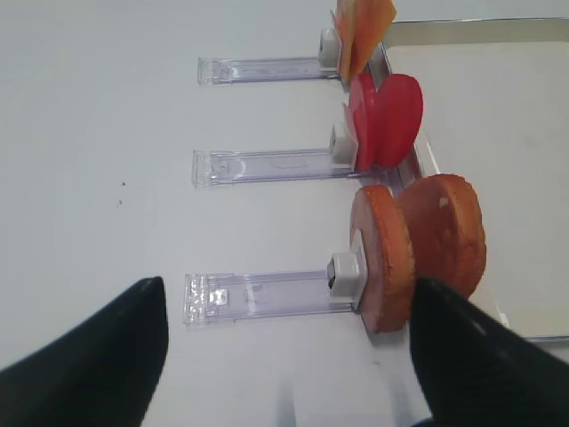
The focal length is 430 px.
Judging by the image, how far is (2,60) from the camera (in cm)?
48.5

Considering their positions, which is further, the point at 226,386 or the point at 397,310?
the point at 226,386

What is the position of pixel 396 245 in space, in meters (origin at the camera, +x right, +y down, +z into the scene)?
(0.062, 0.029, 0.244)

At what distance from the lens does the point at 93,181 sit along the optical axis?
0.390m

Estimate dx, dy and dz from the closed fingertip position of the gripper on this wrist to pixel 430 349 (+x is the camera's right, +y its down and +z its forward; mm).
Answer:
(34, 9, -17)

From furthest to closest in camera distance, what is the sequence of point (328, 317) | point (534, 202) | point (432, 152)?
point (432, 152) > point (534, 202) > point (328, 317)

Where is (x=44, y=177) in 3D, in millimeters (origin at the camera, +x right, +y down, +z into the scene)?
(-214, -14, 392)

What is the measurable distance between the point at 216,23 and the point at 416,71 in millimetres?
242

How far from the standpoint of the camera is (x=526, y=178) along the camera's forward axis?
393 mm

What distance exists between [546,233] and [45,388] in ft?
1.267

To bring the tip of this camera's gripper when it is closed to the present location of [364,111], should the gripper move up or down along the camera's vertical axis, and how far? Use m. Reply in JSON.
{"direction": "up", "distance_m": 0.093}

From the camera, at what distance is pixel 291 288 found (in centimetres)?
33.1

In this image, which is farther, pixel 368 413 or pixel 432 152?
pixel 432 152

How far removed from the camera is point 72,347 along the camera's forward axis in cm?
8.1

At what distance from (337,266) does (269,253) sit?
72 mm

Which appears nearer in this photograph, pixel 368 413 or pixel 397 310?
pixel 397 310

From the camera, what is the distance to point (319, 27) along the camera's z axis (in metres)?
0.519

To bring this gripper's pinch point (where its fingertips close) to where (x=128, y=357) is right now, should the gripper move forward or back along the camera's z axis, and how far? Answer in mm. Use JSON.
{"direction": "back", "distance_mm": 27}

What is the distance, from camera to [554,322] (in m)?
0.320

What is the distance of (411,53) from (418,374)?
1.454ft

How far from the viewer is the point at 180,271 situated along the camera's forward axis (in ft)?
1.113

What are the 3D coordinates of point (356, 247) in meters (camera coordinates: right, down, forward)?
(0.049, 0.038, 0.301)

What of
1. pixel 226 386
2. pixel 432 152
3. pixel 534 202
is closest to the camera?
pixel 226 386

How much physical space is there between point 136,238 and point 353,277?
18.0cm

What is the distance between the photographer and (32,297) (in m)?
0.327

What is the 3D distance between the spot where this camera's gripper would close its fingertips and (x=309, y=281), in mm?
218

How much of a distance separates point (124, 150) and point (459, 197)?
29.8 cm
